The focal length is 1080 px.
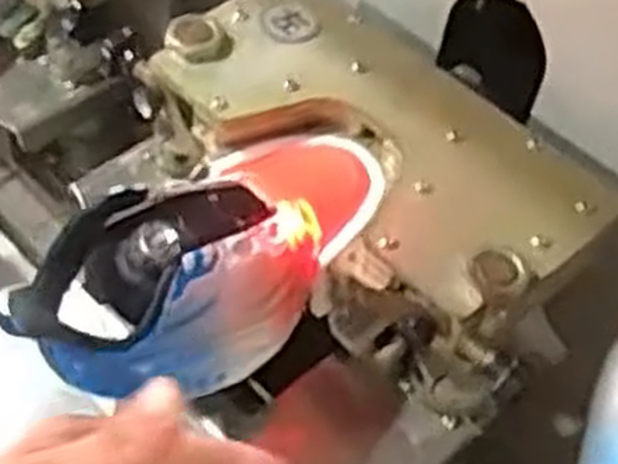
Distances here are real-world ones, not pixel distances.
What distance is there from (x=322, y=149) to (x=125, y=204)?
13.9 centimetres

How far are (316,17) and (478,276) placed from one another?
8.98 inches

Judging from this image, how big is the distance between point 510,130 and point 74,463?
40.4 cm

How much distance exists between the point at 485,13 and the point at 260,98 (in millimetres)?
157

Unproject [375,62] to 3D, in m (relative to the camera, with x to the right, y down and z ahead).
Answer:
(0.041, -0.108, 0.699)

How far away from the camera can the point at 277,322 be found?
0.60 metres

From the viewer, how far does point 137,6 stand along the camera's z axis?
869 millimetres

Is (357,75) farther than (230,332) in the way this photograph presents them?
Yes

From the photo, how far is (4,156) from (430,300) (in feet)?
1.66

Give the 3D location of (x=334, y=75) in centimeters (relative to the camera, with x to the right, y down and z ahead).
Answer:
(1.5, -9.8, 69.0)

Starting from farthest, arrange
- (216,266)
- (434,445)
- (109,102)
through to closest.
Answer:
1. (109,102)
2. (434,445)
3. (216,266)

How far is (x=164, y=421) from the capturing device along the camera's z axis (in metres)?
0.36

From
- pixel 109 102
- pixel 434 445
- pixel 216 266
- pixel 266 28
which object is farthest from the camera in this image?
pixel 109 102

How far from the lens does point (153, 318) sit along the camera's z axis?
0.55 metres

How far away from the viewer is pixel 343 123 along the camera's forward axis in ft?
2.24

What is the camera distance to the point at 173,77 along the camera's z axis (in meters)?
0.68

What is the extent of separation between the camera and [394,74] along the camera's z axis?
0.69 metres

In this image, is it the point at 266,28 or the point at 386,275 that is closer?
the point at 386,275

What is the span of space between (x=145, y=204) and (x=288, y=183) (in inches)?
3.71

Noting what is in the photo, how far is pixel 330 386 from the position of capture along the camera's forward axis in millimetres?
666

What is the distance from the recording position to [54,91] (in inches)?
31.80

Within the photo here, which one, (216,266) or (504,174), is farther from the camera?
(504,174)

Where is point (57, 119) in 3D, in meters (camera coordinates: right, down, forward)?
(-0.189, -0.085, 0.800)
